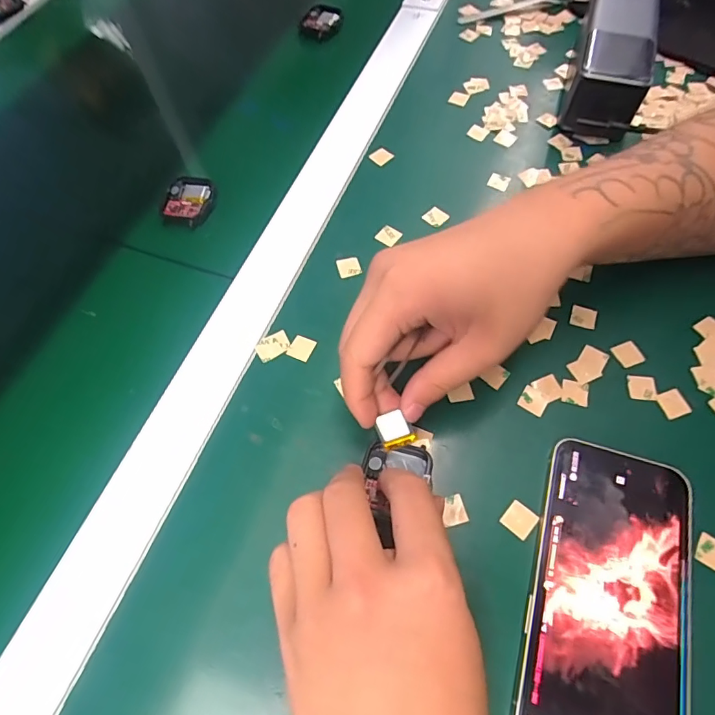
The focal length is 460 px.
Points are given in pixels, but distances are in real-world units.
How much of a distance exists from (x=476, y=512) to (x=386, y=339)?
11.3 centimetres

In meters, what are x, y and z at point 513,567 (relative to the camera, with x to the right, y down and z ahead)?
(0.080, 0.108, 0.237)

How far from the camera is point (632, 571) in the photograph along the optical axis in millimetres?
227

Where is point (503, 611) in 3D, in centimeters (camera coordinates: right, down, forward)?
(7.2, 12.6, 22.9)

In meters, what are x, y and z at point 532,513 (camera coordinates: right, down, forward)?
(0.094, 0.084, 0.247)

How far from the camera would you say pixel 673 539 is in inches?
9.19

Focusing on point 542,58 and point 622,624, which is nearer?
point 622,624

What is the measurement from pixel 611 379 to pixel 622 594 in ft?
0.395

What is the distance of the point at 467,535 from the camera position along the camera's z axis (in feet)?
0.803

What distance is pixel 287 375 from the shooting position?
290 mm

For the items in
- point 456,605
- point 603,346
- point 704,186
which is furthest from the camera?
point 603,346

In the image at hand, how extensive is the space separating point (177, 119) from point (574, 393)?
83.1cm

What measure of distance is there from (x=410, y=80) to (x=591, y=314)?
0.885 ft

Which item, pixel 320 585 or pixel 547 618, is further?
pixel 547 618

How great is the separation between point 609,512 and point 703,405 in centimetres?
9.6

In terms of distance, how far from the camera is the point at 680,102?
1.300ft

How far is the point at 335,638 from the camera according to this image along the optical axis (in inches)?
6.47

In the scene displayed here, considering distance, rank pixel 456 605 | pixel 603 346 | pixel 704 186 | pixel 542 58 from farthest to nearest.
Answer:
pixel 542 58 > pixel 603 346 > pixel 704 186 > pixel 456 605

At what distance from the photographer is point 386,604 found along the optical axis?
0.161m

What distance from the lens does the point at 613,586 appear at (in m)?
0.224

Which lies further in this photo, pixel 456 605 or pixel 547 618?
pixel 547 618

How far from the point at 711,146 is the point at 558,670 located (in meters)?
0.278

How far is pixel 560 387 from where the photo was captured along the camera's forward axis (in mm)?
279
